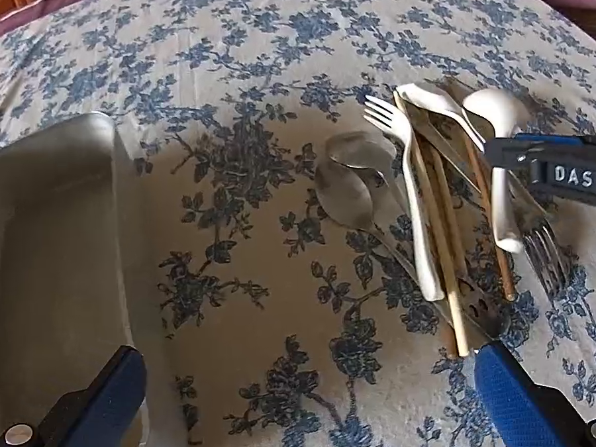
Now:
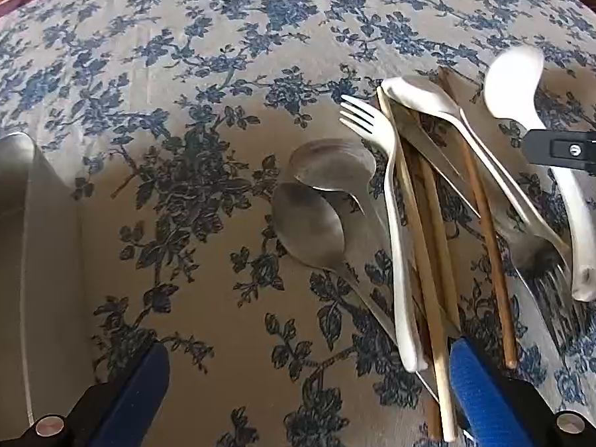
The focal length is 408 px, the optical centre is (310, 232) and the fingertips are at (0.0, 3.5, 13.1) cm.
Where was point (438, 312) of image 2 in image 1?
[450, 262]
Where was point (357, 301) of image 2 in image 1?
[384, 252]
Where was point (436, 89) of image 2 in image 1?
[442, 93]
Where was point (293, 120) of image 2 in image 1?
[325, 116]
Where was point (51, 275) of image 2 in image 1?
[131, 227]
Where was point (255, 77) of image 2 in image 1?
[290, 81]
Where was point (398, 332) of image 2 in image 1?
[419, 276]
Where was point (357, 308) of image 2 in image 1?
[384, 257]
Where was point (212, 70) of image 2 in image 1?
[251, 74]
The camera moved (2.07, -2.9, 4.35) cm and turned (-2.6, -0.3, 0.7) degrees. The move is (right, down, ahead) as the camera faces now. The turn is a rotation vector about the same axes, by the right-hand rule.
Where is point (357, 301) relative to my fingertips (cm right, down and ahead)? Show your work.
Match in image 1: (384, 252)
Lens distortion: small
Corrected for the turn = (384, 252) rotated by (2.6, 0.3, -0.7) degrees = (386, 233)
Shift in y = 233 − 301 = -68 px
Pixels from centre = 233 − 232 = 1 px
Depth = (focal length × move down − pixels from centre × move ahead) ÷ shift = (408 × (-2.9) − 1 × 4.35) ÷ (-68) = (-1183.2 − 4.35) ÷ (-68) = -1187.55 ÷ (-68) = 17.5 cm
Right of the camera = (x − centre x) × depth ÷ focal length = (357 − 310) × 17.5 ÷ 408 = 2.0 cm
Down from the camera = (y − centre y) × depth ÷ focal length = (301 − 232) × 17.5 ÷ 408 = 3.0 cm
Offset = (right, down, depth) − fingertips = (2.0, 3.0, 17.5) − (0.0, 3.5, 13.1) = (2.0, -0.5, 4.4) cm
Would closing now pinch that exact spot? no
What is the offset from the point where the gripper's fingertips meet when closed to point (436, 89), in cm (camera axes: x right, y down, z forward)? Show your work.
Match in image 1: (442, 93)
Lens distortion: too large to triangulate
Depth ≈ 22.1 cm
Right of the camera ≈ 7.4 cm
Down from the camera ≈ -8.4 cm
Offset = (right, down, depth) − fingertips = (7.4, -8.4, 22.1) − (0.0, 3.5, 13.1) = (7.4, -11.9, 9.0) cm
Would closing now pinch that exact spot? no
